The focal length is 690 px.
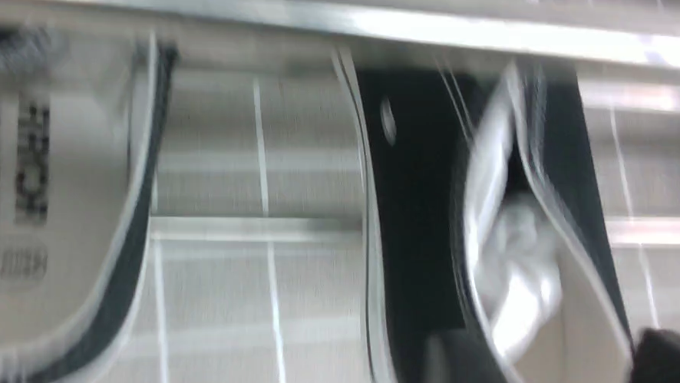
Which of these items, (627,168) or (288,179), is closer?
(288,179)

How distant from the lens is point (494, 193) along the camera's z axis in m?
0.209

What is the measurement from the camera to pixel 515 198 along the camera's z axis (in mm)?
212

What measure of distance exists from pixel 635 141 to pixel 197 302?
0.817ft

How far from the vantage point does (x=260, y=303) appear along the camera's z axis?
291 mm

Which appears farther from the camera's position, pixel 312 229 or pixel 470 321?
pixel 312 229

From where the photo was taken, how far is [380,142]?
0.708 ft

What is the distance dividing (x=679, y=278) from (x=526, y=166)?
0.207m

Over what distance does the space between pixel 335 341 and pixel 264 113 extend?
106 millimetres

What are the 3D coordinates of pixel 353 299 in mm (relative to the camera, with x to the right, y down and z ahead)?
(6, 48, 306)

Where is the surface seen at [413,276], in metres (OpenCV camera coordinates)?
(0.022, 0.025, 0.208)

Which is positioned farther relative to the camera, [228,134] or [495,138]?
[228,134]

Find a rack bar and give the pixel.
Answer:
(288, 10)

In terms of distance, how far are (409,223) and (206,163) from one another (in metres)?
0.121

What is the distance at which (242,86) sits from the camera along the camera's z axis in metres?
0.314

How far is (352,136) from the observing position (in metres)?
0.327

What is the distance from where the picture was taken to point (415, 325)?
0.677 ft

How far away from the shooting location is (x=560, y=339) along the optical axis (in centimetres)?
21.5
